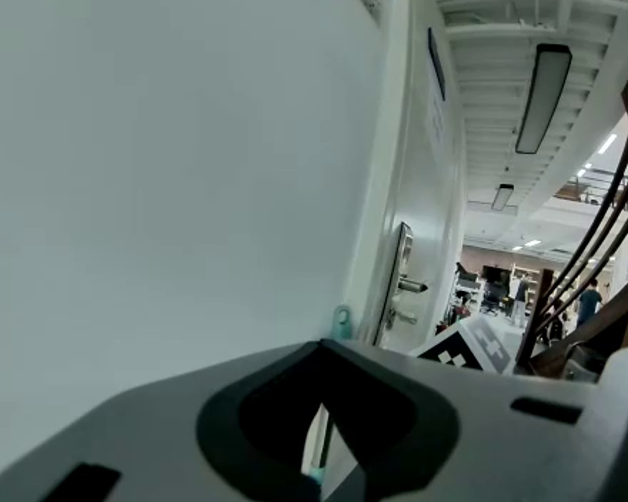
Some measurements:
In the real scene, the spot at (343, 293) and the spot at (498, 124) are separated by 109 inches, point to point.
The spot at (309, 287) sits 9 inches from the camera.
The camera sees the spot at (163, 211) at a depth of 4 inches.
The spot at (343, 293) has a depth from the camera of 12 inches.
